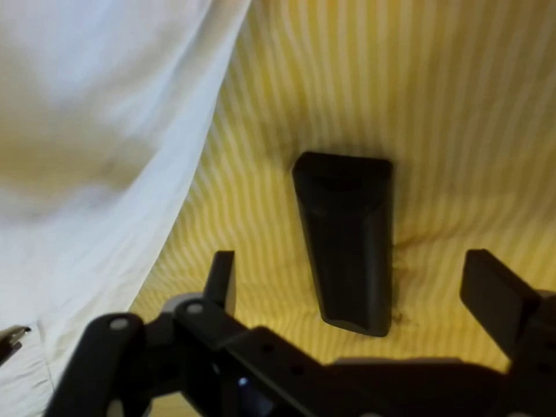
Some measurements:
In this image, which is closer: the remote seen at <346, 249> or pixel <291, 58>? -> Pixel <291, 58>
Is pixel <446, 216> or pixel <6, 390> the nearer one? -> Pixel <6, 390>
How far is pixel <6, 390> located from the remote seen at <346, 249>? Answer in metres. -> Roughly 0.185 m
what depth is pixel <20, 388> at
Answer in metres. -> Roughly 0.196 m
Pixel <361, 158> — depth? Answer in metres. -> Roughly 0.221 m
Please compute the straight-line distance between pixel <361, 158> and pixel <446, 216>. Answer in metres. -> Roughly 0.060 m
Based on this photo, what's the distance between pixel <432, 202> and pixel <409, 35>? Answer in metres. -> Roughly 0.095 m
